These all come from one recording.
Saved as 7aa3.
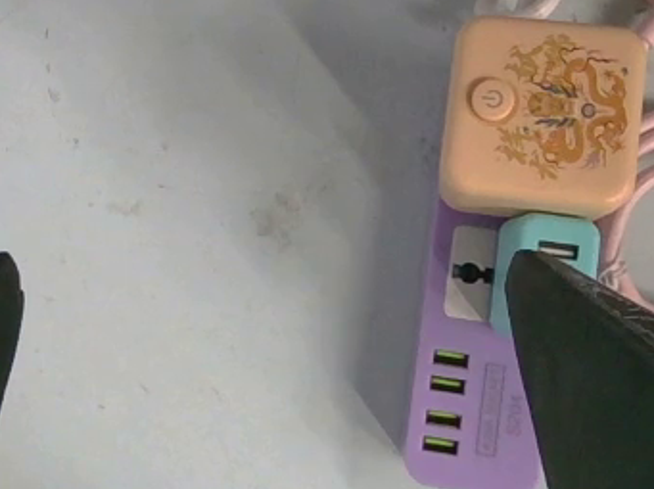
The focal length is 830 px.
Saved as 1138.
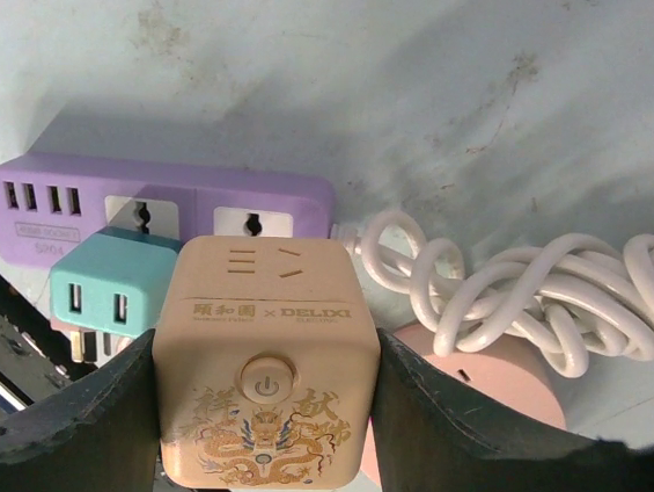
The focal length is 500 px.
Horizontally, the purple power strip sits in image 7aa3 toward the right.
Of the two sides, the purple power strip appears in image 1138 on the left.
